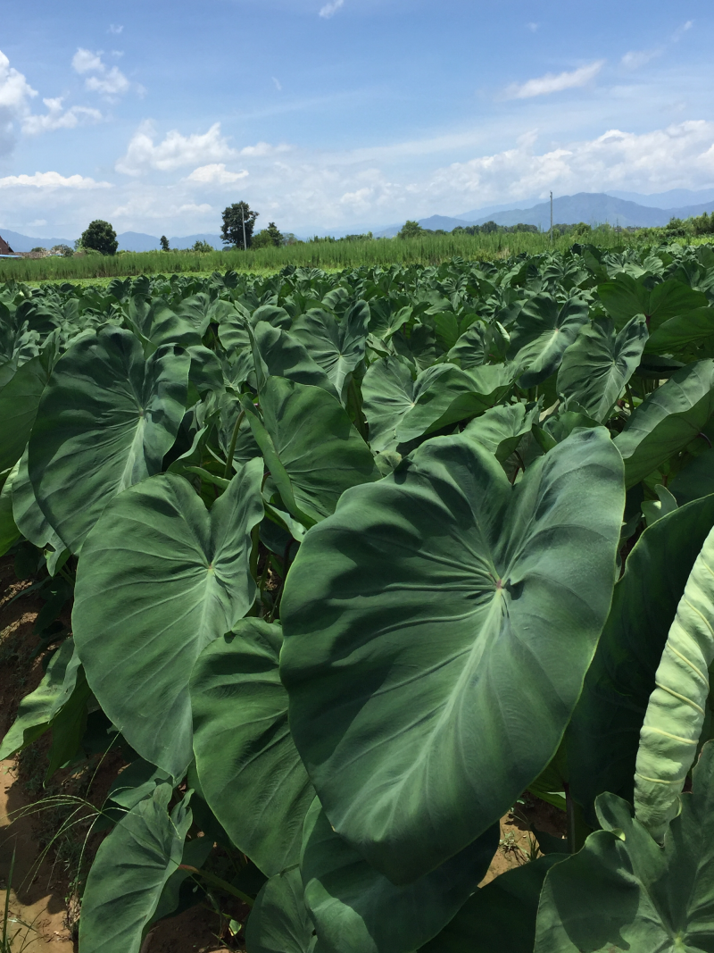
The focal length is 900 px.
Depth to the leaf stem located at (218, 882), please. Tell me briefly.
Roughly 1.115 meters from the viewpoint.
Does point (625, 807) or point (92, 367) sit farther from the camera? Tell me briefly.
Point (92, 367) is more distant.
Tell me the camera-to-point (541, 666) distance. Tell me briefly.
About 0.663 meters from the camera.
